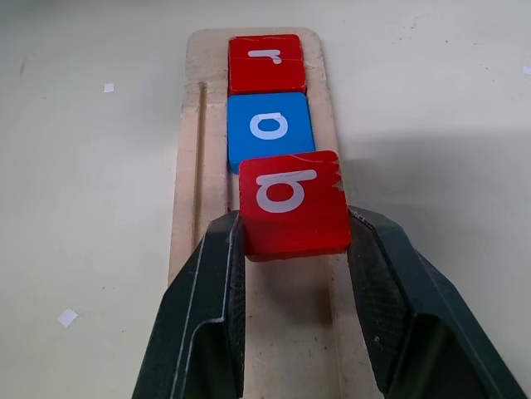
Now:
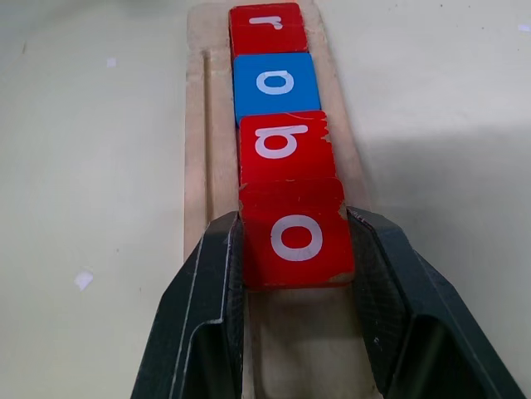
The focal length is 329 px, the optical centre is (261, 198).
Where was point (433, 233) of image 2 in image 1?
hidden
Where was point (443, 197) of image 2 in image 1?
[430, 250]
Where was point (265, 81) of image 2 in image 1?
[259, 124]
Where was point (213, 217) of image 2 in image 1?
hidden
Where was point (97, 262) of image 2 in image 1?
[82, 300]
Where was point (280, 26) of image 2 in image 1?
[278, 60]
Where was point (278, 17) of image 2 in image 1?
[277, 50]
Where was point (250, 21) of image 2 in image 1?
[249, 53]
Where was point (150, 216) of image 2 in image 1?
[137, 255]
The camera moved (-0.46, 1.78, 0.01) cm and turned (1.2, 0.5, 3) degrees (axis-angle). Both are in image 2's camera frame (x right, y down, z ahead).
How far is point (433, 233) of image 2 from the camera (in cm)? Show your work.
In image 1: hidden, so can't triangulate
Estimated depth: about 10.8 cm
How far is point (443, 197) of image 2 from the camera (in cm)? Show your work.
In image 1: (430, 250)
Lens distortion: small
With the camera's turn undone = (430, 250) rotated by (-1.2, -0.5, -3) degrees = (430, 248)
Disparity in y = 248 - 197 = 51 px
Pixels from centre = 248 - 198 = 50 px
Depth = (focal length * move down - pixels from centre * move ahead) / disparity = (329 * 1.78 - 50 * 0.01) / 51 = (585.62 - 0.5) / 51 = 585.12 / 51 = 11.5 cm
